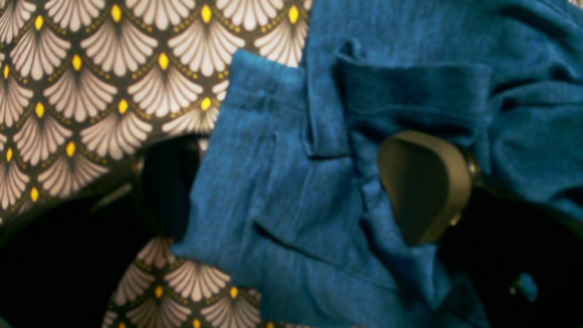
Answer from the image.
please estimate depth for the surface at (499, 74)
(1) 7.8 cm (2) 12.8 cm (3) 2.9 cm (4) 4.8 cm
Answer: 1
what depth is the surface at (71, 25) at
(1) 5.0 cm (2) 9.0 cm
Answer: 2
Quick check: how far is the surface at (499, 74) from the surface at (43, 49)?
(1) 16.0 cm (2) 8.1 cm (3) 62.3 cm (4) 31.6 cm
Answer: 1
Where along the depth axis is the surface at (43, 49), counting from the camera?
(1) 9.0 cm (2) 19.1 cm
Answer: 1
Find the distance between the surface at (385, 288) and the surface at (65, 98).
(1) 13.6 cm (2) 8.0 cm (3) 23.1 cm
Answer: 1
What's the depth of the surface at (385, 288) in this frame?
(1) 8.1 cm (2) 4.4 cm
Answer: 1
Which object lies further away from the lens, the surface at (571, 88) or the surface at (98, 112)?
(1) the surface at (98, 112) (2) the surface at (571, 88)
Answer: 1
